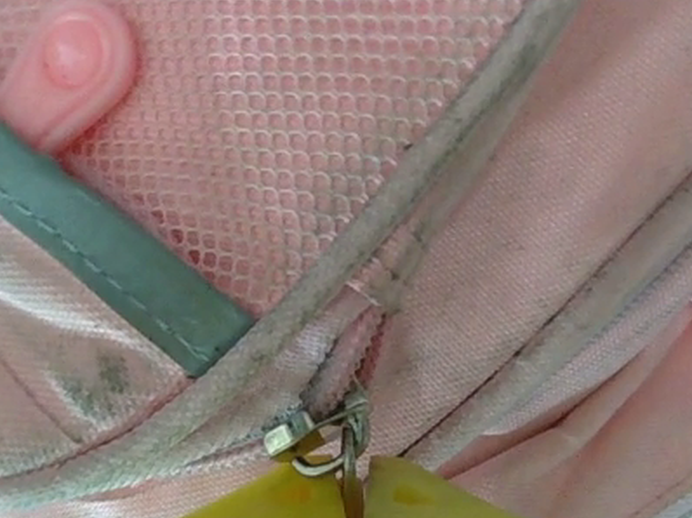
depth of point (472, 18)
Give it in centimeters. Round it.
Looks like 8 cm.
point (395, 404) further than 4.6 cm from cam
yes
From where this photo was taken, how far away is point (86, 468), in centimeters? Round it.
I'd say 8 cm.
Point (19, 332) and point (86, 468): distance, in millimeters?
20 mm
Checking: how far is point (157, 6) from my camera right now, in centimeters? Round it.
I'd estimate 8 cm.
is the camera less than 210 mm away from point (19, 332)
yes
